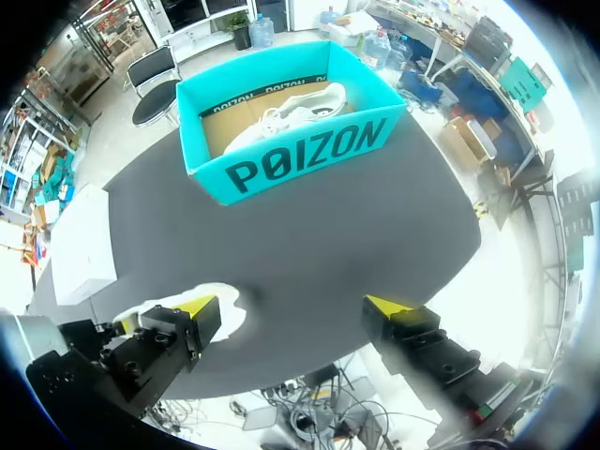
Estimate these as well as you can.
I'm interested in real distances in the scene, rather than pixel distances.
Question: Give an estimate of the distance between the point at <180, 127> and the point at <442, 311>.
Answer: approx. 66.2 inches

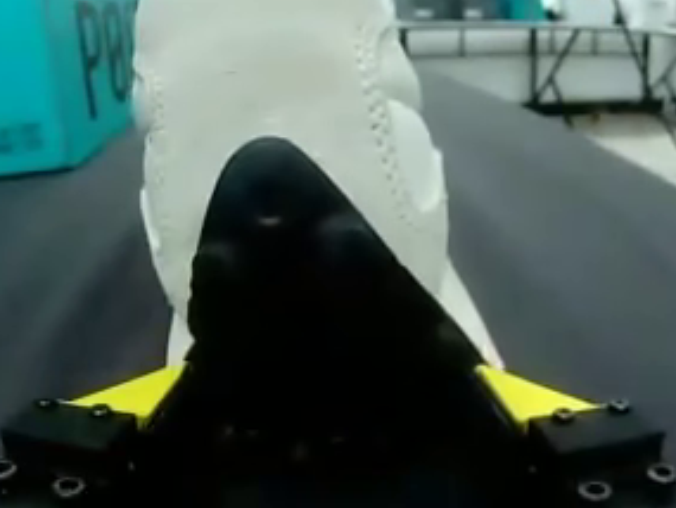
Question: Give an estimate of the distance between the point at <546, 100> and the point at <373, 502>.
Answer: approx. 145.7 inches

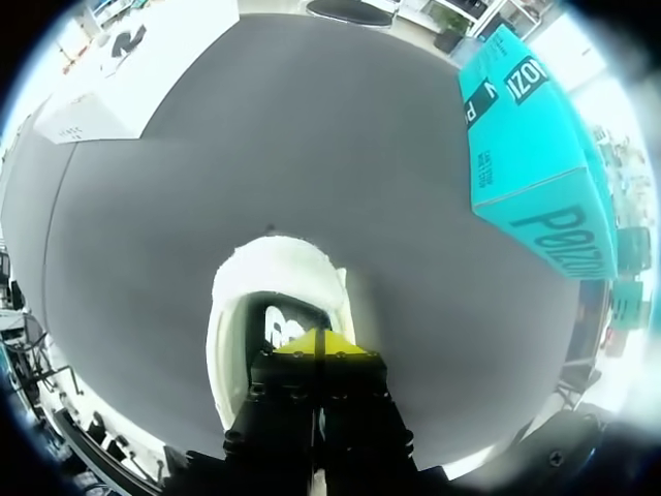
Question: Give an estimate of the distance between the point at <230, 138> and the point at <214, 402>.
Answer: approx. 10.4 inches

